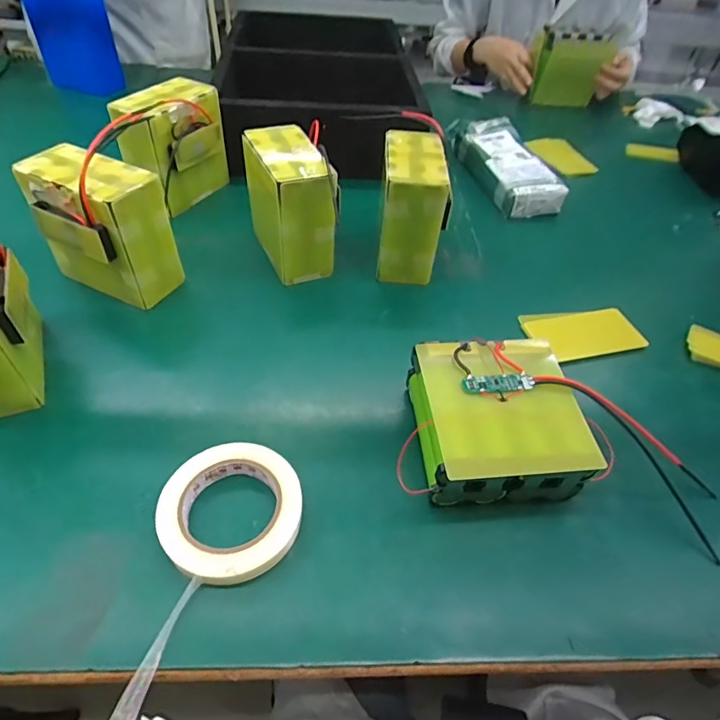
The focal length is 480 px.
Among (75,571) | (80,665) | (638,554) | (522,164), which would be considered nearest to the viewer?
(80,665)

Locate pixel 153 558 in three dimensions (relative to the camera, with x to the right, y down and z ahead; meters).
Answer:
(-0.168, 0.161, 0.388)

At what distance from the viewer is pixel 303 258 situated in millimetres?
604

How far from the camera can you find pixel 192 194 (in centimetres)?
73.4

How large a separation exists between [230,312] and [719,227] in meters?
0.828

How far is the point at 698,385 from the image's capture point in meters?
0.556

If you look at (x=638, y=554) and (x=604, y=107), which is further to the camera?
(x=604, y=107)

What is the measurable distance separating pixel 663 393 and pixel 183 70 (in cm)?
124.7

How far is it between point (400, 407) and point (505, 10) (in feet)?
3.449

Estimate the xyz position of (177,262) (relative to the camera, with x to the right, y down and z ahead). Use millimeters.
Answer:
(-225, -119, 588)

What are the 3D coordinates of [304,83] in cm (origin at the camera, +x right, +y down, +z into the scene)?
(-10.9, -54.1, 93.6)

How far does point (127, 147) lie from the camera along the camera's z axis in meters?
0.647

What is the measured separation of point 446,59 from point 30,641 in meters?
1.365

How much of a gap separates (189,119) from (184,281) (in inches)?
9.37

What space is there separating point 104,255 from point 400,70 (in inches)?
25.48

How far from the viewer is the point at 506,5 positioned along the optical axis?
1065 mm

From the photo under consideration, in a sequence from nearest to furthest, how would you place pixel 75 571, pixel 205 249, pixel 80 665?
1. pixel 80 665
2. pixel 75 571
3. pixel 205 249

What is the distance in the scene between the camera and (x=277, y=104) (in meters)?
0.737

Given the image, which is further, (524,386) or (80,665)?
(524,386)

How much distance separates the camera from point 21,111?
95.5cm

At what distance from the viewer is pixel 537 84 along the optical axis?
104.7 cm

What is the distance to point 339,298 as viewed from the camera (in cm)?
62.5

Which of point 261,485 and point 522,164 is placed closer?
point 261,485
